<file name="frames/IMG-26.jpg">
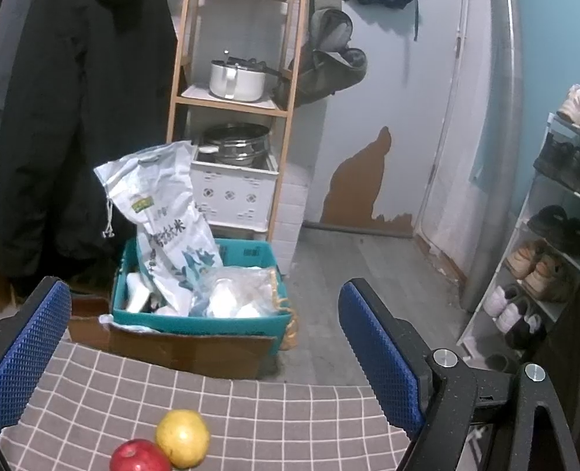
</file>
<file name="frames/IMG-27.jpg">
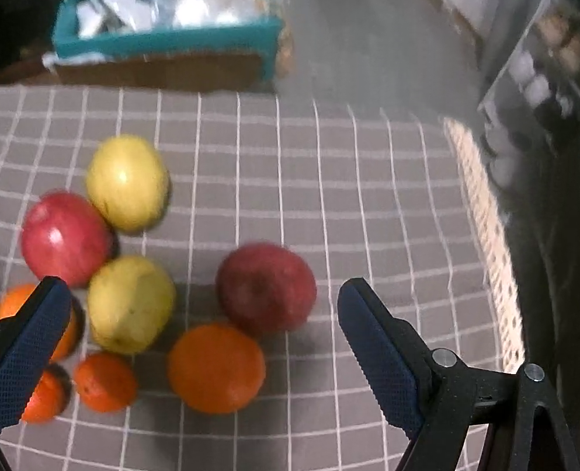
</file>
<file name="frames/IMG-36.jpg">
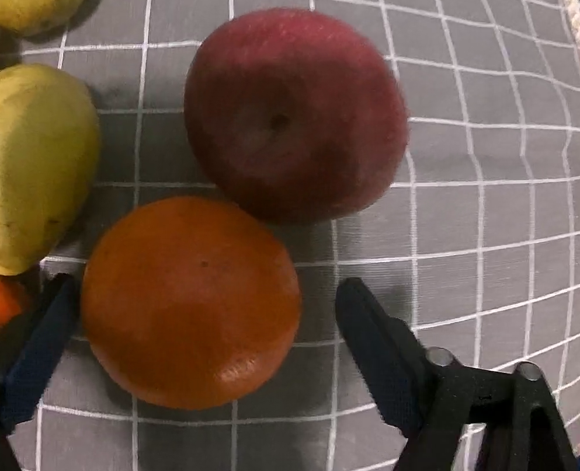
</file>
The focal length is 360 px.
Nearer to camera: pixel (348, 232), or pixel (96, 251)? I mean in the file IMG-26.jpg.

pixel (96, 251)

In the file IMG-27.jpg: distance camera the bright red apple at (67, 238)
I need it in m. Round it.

about 0.21 meters

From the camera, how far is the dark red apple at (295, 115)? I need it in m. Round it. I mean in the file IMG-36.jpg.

about 0.09 meters

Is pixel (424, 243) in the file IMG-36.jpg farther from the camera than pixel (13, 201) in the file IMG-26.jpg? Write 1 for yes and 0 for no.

0

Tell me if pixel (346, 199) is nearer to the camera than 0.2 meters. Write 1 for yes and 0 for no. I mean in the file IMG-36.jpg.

1

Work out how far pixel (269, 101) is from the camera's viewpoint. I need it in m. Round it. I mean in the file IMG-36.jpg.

about 0.09 meters

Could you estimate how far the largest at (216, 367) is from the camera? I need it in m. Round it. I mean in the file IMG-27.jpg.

about 0.22 meters

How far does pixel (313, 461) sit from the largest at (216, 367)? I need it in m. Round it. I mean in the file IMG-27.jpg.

about 0.12 meters

